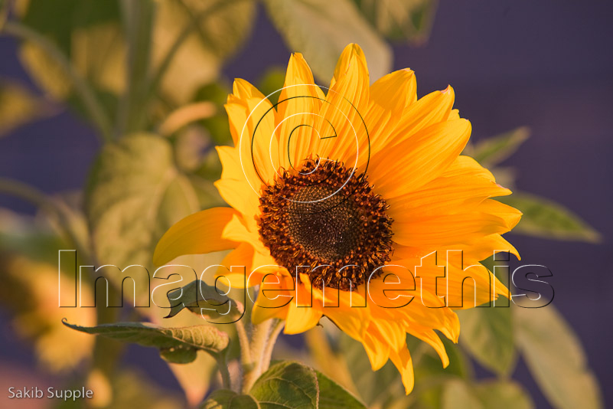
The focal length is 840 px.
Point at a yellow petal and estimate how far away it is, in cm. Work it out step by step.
Location: (382, 115)
Edge pixels: (353, 162), (409, 70)
Size in pixels = √((409 − 353)² + (162 − 70)²) = 108 px
Actual size ≈ 4.0 cm
Distance from the camera = focal length × actual size / size in pixels = 840 × 4.0 / 108 = 31.1 cm
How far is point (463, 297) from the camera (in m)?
0.295
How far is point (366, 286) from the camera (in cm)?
31.2
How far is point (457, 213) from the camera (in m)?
0.302
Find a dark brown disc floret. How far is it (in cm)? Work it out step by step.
Location: (327, 225)
Edge pixels: (267, 187), (383, 263)
Size in pixels = √((383 − 267)² + (263 − 187)²) = 139 px
Actual size ≈ 5.4 cm
Distance from the camera = focal length × actual size / size in pixels = 840 × 5.4 / 139 = 32.6 cm
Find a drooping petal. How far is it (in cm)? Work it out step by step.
Location: (196, 235)
Edge pixels: (153, 255), (238, 214)
Size in pixels = √((238 − 153)² + (255 − 214)²) = 94 px
Actual size ≈ 3.2 cm
Distance from the camera = focal length × actual size / size in pixels = 840 × 3.2 / 94 = 28.6 cm
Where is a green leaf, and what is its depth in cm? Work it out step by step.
Location: (164, 338)
Edge pixels: (64, 324), (226, 345)
Size in pixels = √((226 − 64)² + (345 − 324)²) = 163 px
Actual size ≈ 5.8 cm
Distance from the camera = focal length × actual size / size in pixels = 840 × 5.8 / 163 = 29.9 cm
